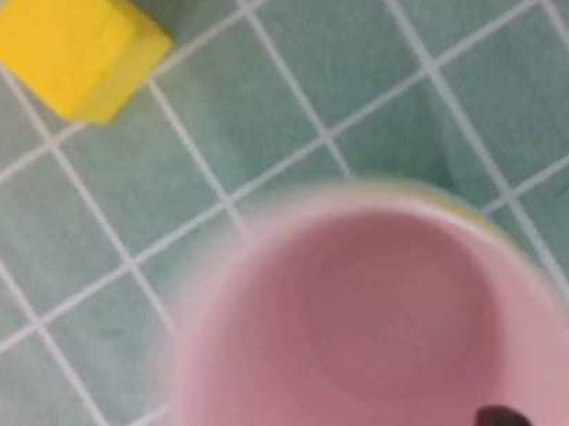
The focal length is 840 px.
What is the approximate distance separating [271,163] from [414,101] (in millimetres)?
52

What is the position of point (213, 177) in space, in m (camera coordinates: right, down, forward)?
(-0.024, -0.012, 0.292)

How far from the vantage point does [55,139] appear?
0.299 m

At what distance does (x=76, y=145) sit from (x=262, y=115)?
0.066 meters

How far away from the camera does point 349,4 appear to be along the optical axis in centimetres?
28.1

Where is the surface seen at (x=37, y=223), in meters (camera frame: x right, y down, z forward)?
(-0.086, 0.004, 0.303)

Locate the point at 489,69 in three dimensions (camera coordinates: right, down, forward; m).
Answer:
(0.067, -0.047, 0.276)

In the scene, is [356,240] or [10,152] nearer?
[356,240]

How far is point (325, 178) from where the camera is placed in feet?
0.945

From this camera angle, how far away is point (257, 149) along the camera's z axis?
290 mm

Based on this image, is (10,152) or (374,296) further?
(10,152)

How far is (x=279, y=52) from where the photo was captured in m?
0.286

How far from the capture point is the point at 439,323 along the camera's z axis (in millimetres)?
276

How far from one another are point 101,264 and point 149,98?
6.0 centimetres

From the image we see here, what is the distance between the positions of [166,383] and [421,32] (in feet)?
0.491

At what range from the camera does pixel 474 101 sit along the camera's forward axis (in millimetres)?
278

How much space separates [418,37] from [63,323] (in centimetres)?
15.8

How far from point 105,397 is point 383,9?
0.166 metres

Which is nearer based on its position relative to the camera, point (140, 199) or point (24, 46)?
point (24, 46)

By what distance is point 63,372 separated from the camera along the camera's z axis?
0.307 metres

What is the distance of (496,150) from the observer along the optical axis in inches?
10.95
